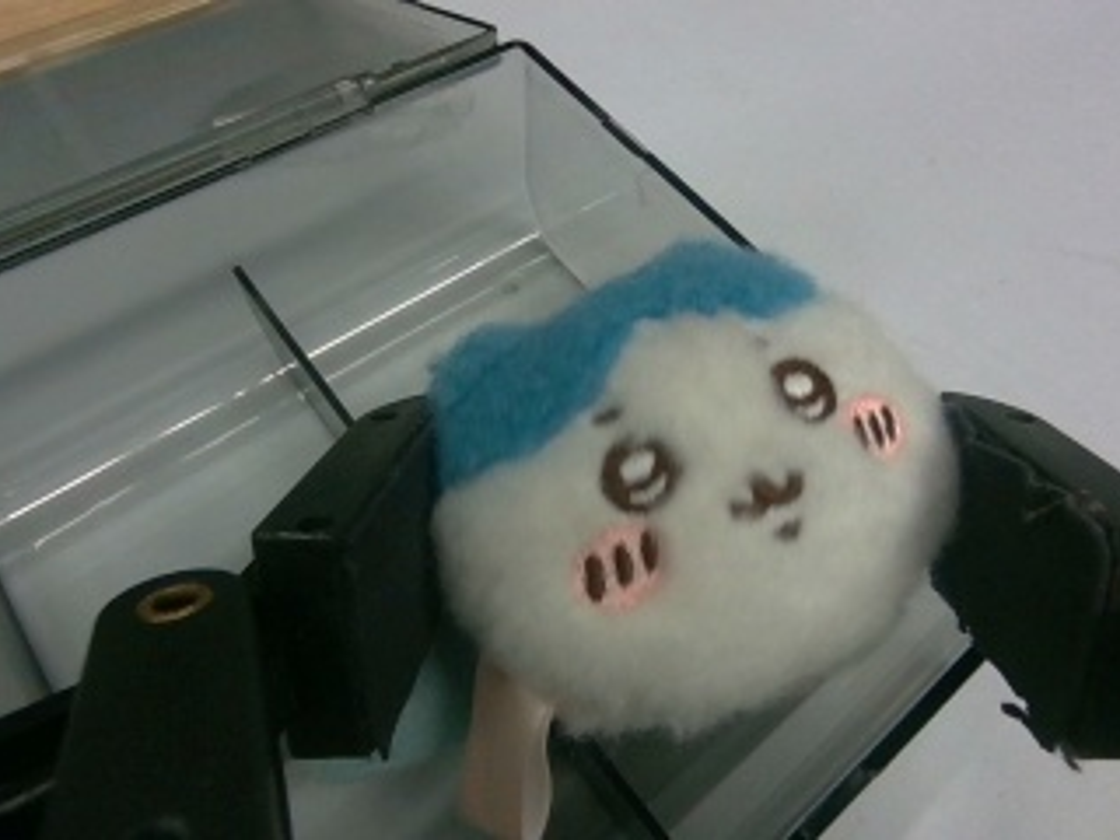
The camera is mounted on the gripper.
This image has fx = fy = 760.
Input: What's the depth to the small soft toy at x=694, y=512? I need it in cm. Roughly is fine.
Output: 7 centimeters
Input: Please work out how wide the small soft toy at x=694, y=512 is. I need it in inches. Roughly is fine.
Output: 2 inches
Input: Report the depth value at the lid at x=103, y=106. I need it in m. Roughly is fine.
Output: 0.18 meters
